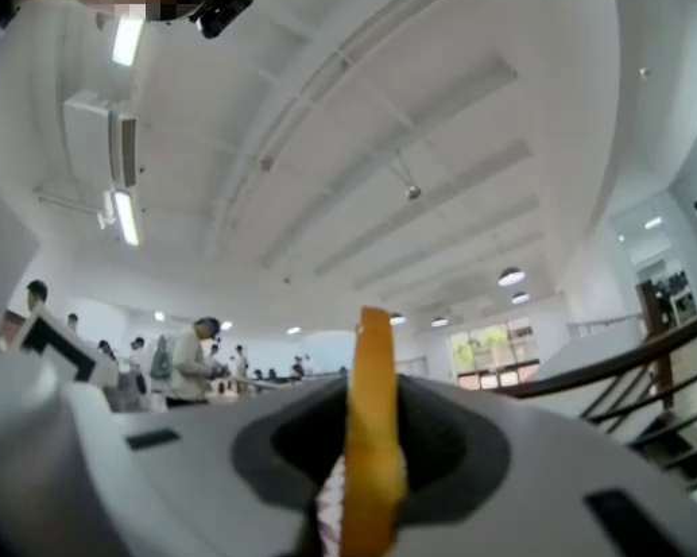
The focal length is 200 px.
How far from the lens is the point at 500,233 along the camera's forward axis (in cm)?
385.5

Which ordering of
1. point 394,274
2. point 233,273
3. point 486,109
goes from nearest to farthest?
point 486,109, point 233,273, point 394,274

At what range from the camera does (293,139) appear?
1876 millimetres

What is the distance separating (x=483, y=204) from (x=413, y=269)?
248.8 cm

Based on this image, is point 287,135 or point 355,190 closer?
point 287,135

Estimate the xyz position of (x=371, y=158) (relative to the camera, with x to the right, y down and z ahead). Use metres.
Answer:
(0.282, -1.618, 2.472)

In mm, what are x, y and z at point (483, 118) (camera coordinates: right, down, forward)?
(1674, -2085, 1837)

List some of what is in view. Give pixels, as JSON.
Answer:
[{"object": "bread", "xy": [374, 451]}]

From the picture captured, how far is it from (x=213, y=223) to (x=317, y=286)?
3.127 m

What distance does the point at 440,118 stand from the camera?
178.8 cm

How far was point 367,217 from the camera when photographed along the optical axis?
3747 mm

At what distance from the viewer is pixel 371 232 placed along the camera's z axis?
417.2 cm

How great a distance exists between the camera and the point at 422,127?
6.402 feet

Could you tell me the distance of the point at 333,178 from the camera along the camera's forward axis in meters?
2.803

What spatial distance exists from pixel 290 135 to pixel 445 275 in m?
5.366

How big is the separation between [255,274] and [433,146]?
452.3 cm

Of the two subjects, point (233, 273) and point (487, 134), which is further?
point (233, 273)

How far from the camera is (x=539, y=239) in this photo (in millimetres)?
3673
